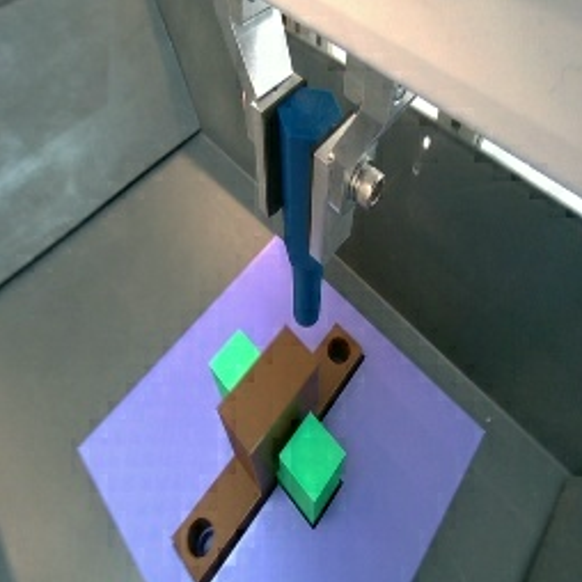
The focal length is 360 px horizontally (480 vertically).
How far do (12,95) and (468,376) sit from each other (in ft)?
1.871

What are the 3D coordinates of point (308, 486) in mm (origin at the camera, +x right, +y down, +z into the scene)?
(10, 88, 215)

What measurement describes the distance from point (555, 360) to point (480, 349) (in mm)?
59

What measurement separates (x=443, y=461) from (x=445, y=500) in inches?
0.83

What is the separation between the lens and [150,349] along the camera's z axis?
378 millimetres

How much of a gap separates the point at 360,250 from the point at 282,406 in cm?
22.5

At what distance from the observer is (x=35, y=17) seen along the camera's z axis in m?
0.433

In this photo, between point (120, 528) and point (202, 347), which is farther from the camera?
point (202, 347)

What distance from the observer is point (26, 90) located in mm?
429

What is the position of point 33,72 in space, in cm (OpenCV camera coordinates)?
(-31.9, -20.3, 43.2)

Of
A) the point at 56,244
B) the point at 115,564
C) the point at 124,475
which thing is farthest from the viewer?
the point at 56,244

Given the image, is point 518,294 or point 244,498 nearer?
point 244,498

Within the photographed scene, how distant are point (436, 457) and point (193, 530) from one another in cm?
18.4

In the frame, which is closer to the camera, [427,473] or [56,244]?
[427,473]

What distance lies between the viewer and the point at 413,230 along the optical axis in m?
0.346

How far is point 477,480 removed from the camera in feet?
1.036

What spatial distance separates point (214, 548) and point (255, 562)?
30 millimetres

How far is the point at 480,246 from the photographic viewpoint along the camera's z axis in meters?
0.306

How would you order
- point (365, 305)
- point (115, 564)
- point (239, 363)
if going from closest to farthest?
point (239, 363) → point (115, 564) → point (365, 305)

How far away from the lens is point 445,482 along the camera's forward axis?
0.265 metres

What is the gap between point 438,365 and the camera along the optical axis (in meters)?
0.364

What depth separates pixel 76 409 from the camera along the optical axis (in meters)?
0.351

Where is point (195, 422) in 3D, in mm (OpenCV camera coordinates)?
(-77, 80, 289)
